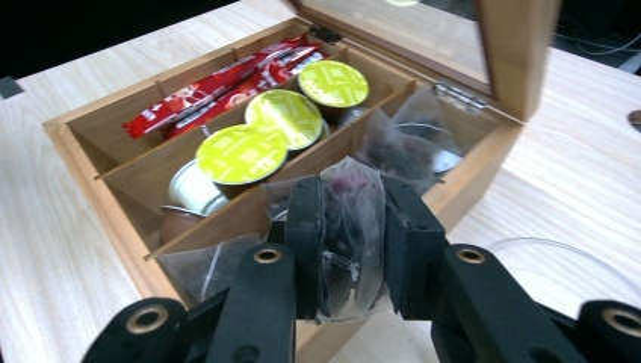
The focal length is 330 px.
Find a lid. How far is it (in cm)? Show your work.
Location: (241, 155)
Opposite edges: (197, 154), (286, 154)
Size in the image = 286 − 197 = 89 px
Physical size ≈ 5.2 cm
Depth = focal length × physical size ÷ size in the image = 330 × 5.2 ÷ 89 = 19.3 cm
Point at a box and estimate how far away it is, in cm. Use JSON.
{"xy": [123, 168], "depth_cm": 19.5}
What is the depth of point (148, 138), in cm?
26.6
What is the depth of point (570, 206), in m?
0.26
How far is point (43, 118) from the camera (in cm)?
34.4
